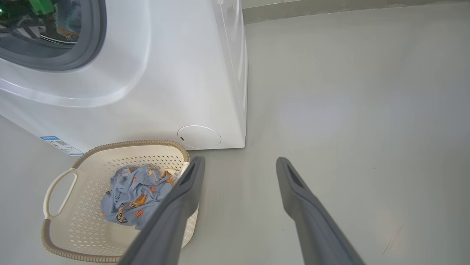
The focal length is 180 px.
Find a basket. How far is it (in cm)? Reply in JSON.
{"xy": [88, 206], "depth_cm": 39.3}
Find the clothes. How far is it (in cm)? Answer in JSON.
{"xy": [135, 195], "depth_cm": 39.9}
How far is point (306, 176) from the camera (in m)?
0.42
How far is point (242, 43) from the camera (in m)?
0.52
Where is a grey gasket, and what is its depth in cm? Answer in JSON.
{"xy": [95, 44], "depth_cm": 26.5}
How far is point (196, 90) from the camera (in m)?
0.31
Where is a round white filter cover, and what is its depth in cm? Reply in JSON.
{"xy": [199, 136], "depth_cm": 43.2}
